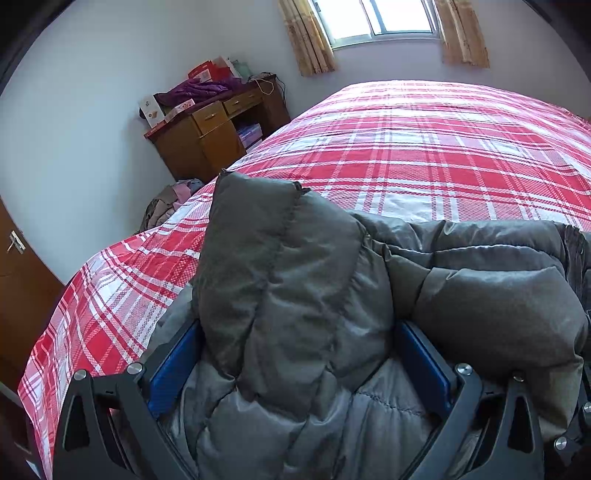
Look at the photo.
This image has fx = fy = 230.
(1) The spot at (177, 97) vs the spot at (444, 345): how much deeper into the scene is the first?
Solution: 102.9cm.
(2) How far away does the spot at (164, 357) sit from the point where this was shot?
Solution: 7.1cm.
(3) Is the distance from the camera to the spot at (256, 436) greater than the distance to the wooden desk? True or false? (Use missing if it's out of view.)
Solution: False.
